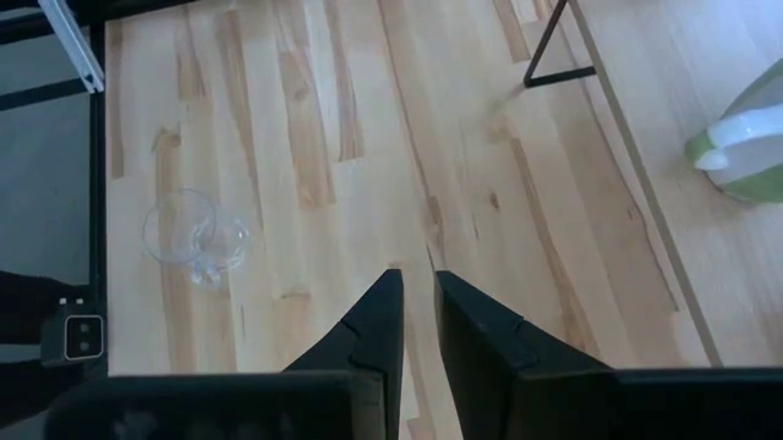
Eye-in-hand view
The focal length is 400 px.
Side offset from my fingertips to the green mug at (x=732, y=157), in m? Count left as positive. -0.208
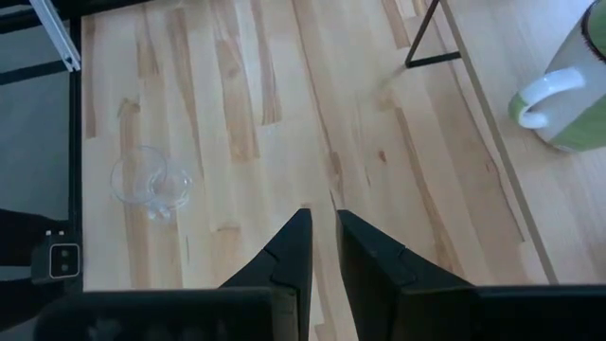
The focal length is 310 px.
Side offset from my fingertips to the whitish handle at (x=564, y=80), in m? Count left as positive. -0.182
